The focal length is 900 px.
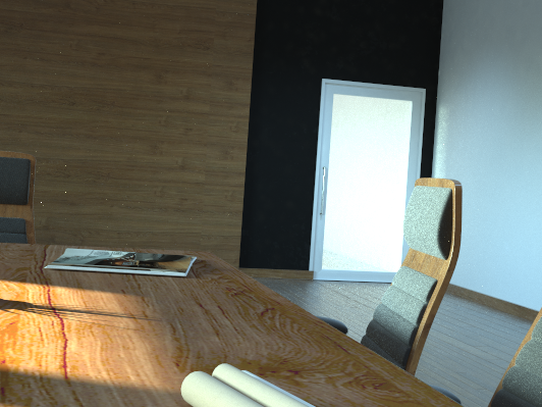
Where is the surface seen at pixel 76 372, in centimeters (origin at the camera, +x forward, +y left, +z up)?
(133, 28, -24)

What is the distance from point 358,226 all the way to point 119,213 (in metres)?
2.57

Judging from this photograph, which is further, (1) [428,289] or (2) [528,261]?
(2) [528,261]

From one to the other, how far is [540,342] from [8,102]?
25.5ft

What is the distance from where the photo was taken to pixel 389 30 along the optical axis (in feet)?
32.1

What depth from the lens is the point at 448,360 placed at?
572 cm

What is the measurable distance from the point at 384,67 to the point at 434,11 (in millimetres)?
869

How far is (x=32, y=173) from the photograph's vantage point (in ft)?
12.0

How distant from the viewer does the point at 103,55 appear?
9.01 metres

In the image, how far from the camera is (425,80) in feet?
32.5

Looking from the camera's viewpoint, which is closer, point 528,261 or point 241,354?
point 241,354

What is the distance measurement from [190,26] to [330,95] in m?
1.67

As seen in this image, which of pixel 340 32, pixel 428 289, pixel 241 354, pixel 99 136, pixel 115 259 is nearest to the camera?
pixel 241 354

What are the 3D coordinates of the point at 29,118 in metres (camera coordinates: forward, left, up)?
(8.88, 2.35, 0.83)

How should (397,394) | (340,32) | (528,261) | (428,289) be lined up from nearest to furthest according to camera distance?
(397,394), (428,289), (528,261), (340,32)

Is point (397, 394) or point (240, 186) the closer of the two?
point (397, 394)

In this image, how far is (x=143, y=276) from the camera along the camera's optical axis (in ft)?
8.22

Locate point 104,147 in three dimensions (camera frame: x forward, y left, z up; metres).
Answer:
(9.06, 1.66, 0.56)

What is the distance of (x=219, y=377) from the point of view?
117 centimetres

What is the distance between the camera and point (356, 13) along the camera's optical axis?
969 cm

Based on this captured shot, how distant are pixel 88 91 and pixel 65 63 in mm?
341

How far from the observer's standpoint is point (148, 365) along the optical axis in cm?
140

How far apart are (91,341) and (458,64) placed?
8378 millimetres
